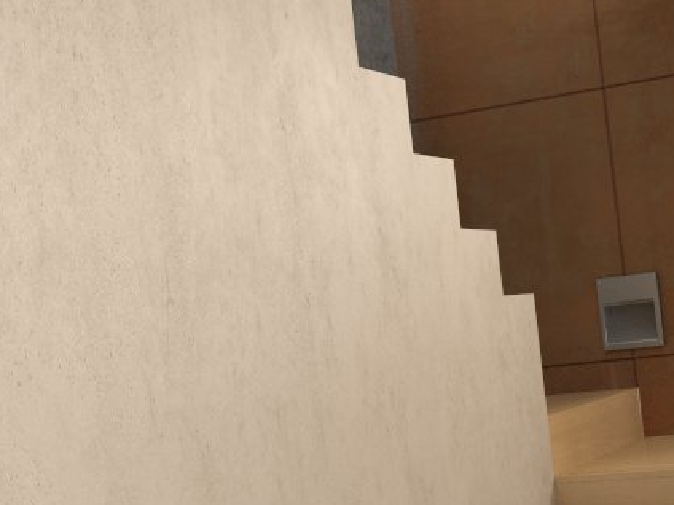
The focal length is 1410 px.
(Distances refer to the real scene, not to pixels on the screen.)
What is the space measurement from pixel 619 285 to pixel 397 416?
78.8 inches

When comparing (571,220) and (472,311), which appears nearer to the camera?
(472,311)

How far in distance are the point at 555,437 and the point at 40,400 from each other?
2284 mm

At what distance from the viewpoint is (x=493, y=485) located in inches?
143

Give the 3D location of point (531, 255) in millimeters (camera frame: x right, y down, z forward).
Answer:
(712, 11, 5150)

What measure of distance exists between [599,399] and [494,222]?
0.92m

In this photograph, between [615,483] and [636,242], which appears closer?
[615,483]

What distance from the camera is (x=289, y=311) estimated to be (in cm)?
282

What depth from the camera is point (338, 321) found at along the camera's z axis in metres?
3.00

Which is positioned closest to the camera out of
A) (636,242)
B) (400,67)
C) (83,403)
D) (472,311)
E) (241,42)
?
(83,403)

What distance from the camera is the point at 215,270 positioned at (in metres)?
2.60

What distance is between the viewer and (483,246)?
12.4 feet

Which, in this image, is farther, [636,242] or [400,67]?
[400,67]

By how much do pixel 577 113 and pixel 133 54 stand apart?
9.45ft

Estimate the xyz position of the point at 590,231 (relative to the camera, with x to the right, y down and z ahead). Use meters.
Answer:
(0.91, -0.08, 5.05)

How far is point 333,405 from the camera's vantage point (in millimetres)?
2930

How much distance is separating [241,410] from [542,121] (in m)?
2.79

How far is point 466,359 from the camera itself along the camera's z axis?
11.8 ft

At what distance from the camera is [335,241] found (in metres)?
3.03

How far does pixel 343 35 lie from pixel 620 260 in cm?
212

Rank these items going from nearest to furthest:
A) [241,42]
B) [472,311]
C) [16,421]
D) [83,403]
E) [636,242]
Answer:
[16,421], [83,403], [241,42], [472,311], [636,242]

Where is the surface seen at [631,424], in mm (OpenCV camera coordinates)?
(1024, 597, 4826)

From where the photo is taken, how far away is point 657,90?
16.2 feet
